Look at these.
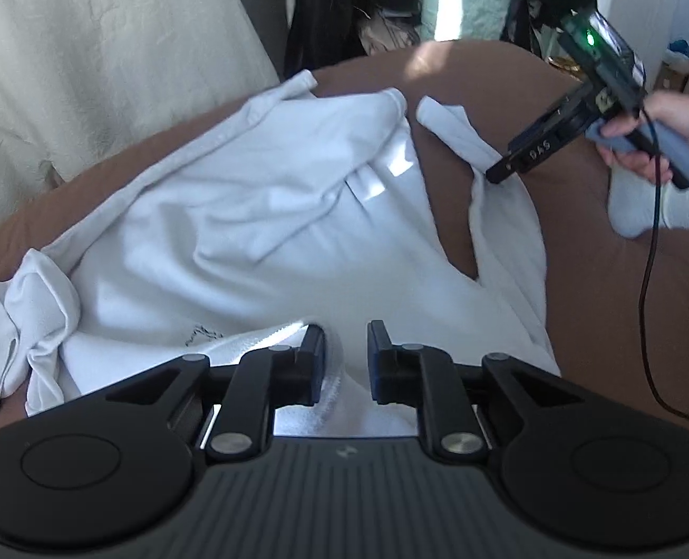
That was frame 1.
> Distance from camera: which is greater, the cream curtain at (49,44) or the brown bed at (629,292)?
cream curtain
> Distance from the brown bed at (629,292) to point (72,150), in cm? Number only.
83.7
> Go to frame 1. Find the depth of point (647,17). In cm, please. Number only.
195.3
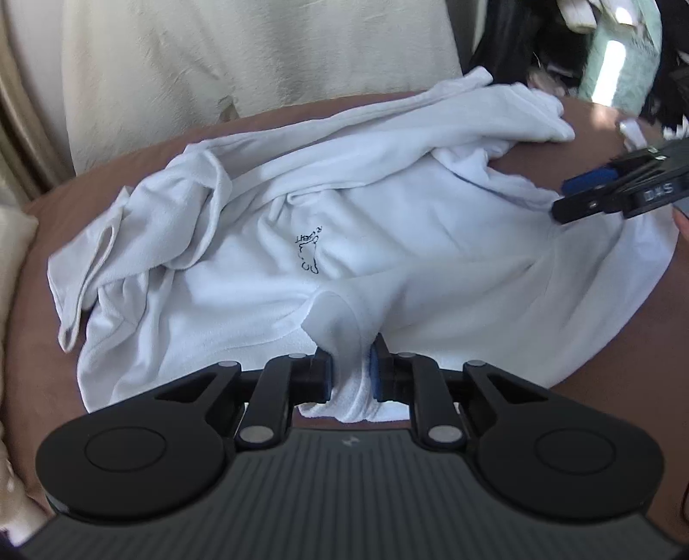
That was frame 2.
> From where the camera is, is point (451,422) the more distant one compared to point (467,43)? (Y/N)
N
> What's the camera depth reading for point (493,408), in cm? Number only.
6.8
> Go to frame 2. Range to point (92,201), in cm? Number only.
31.8
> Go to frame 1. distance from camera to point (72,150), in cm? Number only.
53.9
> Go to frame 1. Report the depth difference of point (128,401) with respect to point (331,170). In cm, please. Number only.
-34.5
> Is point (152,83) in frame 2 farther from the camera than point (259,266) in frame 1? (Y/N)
Y
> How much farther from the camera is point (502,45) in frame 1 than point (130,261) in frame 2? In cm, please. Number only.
53.0
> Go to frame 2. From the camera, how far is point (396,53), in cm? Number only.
52.5
